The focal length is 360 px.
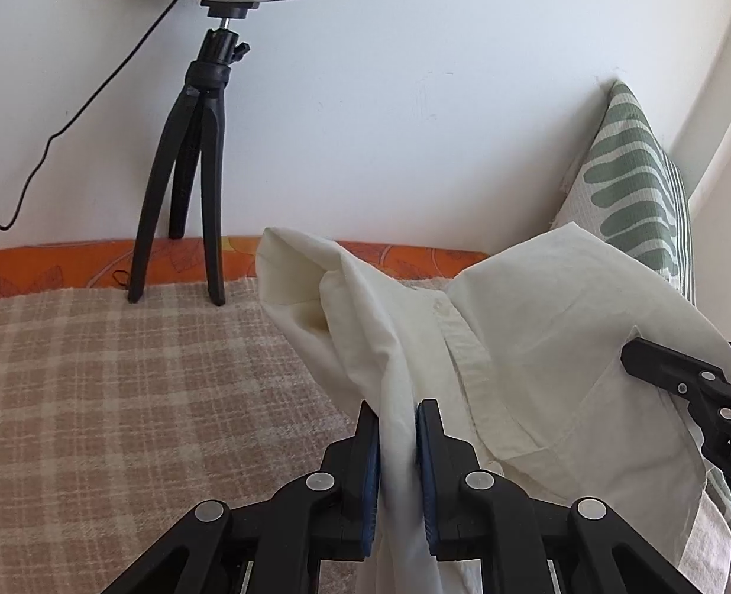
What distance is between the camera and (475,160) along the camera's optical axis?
0.452 metres

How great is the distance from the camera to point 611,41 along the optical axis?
374 millimetres

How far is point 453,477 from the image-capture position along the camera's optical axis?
0.077 m

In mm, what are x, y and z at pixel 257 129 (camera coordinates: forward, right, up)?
(306, -104, 156)

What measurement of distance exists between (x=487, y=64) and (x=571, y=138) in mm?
250

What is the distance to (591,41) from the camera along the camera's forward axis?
1.205 feet

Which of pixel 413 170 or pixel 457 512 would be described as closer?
pixel 457 512

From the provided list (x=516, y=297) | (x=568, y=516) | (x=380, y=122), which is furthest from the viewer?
(x=380, y=122)

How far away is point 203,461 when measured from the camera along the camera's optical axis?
176mm

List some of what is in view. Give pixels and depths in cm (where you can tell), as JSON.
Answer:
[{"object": "beige checked blanket", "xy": [81, 397]}, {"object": "black tripod", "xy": [194, 161]}, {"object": "small cream-white shirt", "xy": [549, 350], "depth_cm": 17.2}]

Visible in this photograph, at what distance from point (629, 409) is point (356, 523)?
0.147 meters

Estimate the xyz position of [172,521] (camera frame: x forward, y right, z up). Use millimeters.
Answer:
(141, -103, -111)

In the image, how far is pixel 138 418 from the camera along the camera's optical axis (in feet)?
0.582

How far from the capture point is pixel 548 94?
0.416 m

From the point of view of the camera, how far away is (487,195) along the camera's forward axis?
1.676ft

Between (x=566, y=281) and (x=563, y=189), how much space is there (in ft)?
1.604

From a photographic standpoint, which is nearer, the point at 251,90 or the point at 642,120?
the point at 251,90

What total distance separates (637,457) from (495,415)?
0.265 ft
